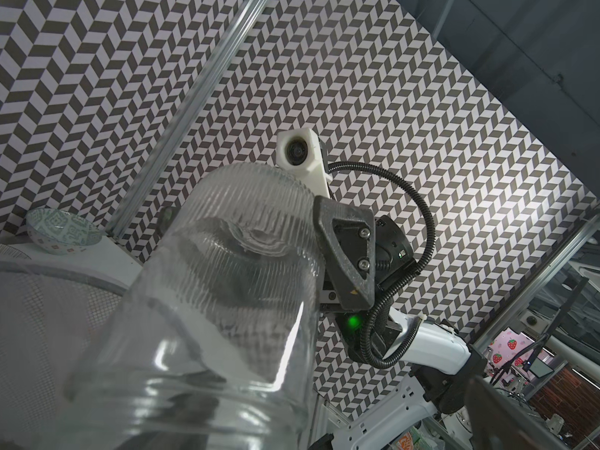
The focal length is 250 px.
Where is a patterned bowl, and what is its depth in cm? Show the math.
Pixel: (58, 230)
Opposite edges: (57, 254), (67, 212)
Apparent size = sqrt((67 - 57)**2 + (254 - 212)**2) = 43 px
Actual size ~ 9.2 cm
Distance from the camera = focal length * actual size / apparent size = 250 * 9.2 / 43 = 53.5 cm
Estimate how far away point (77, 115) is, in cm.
46.4
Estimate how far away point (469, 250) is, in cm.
69.4
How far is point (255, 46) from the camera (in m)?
0.663
